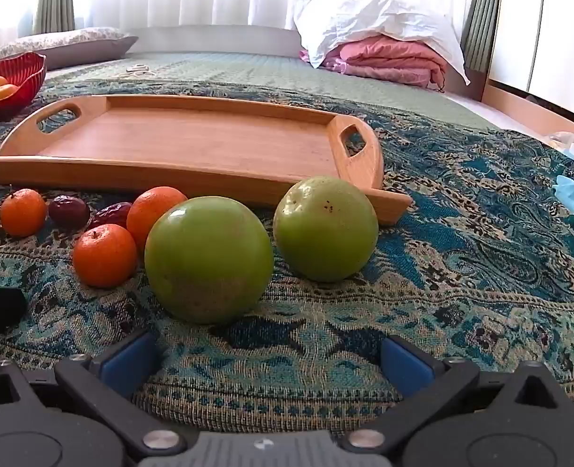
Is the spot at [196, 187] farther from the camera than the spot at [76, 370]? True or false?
True.

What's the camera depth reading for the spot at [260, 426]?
Roughly 11.2 centimetres from the viewpoint.

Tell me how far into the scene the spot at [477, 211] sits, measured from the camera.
It's about 30.3 centimetres away.

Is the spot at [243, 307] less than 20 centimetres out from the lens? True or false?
True.

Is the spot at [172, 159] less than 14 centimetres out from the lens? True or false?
False.

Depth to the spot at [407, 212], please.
27.3 centimetres from the camera.

